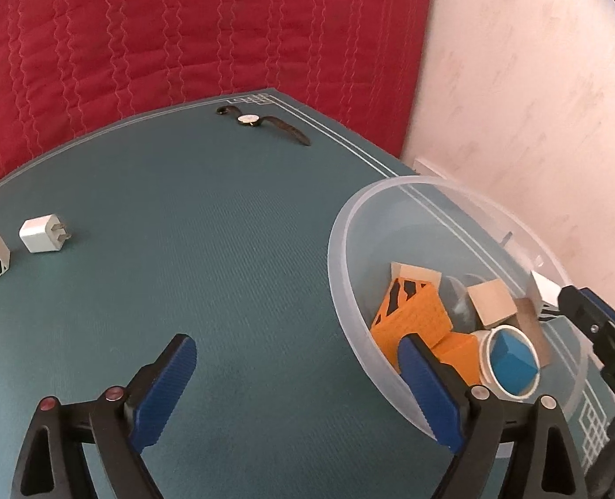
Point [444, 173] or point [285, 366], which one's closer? point [285, 366]
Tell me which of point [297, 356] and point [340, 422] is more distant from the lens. point [297, 356]
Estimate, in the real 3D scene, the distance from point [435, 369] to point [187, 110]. about 18.7 inches
